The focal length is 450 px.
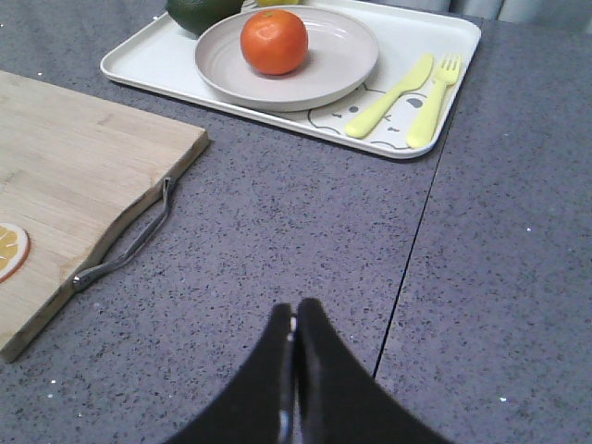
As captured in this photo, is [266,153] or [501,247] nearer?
[501,247]

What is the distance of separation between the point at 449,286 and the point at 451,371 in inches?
2.44

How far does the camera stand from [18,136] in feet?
1.40

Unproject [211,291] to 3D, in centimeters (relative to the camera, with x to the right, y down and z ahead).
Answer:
(-5.8, 5.7, 32.3)

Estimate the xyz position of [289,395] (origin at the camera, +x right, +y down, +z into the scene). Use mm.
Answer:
(-1, 31, 76)

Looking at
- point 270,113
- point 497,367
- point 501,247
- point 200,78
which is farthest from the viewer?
point 200,78

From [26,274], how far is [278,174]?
20.7 cm

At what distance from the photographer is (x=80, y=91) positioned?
19.72 inches

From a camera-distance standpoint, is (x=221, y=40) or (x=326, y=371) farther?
(x=221, y=40)

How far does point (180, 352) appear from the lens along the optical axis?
29.4cm

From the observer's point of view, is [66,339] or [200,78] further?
[200,78]

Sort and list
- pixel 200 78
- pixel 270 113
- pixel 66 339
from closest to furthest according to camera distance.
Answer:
pixel 66 339
pixel 270 113
pixel 200 78

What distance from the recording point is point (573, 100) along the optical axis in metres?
0.46

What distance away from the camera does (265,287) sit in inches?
12.78

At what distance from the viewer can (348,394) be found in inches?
2.87

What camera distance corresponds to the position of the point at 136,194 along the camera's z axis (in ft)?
1.21

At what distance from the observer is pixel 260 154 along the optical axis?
0.42m

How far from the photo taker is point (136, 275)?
1.099ft

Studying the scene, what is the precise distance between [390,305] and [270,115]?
0.718 ft

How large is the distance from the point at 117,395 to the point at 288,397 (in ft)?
0.80

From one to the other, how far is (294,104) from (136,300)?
22.7cm

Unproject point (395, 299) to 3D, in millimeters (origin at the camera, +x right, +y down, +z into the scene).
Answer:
(70, 61, 314)

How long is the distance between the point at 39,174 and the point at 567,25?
0.62 meters
